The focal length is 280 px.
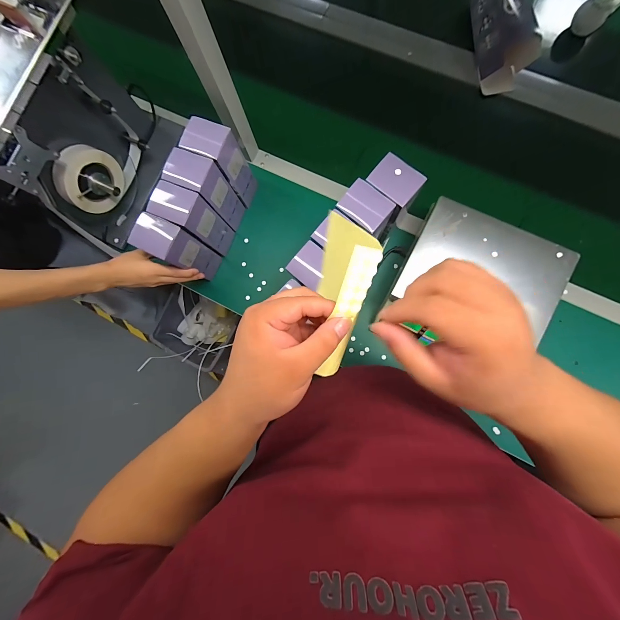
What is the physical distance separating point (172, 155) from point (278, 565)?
0.600 meters

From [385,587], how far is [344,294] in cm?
18.9

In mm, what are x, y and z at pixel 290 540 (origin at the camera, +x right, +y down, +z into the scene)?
(-14, 162, 195)

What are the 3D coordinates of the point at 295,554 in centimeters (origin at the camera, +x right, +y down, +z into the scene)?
(-1.0, 16.4, 18.6)

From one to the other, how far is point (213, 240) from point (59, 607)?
537 millimetres

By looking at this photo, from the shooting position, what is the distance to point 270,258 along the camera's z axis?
67.7 centimetres

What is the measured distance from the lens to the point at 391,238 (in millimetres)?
656

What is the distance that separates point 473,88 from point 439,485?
0.846m

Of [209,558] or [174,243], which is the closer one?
[209,558]

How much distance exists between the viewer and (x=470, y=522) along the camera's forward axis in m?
0.199

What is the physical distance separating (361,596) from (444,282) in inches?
7.77

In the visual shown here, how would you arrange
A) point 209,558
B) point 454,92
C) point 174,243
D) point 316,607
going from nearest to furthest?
point 316,607 → point 209,558 → point 174,243 → point 454,92

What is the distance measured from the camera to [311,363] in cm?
22.0

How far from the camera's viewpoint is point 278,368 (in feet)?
0.693

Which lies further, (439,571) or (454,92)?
(454,92)

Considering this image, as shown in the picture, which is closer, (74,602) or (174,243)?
(74,602)

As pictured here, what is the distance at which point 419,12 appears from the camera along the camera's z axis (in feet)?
3.065

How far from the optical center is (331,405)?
31.8cm

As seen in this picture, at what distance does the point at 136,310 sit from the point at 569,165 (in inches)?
54.20

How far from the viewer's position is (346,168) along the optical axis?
30.80 inches

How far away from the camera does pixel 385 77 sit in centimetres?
72.1

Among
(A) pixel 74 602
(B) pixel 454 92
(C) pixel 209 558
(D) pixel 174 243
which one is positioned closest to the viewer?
(C) pixel 209 558

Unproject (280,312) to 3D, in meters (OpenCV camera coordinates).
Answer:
(-0.024, 0.002, 0.223)
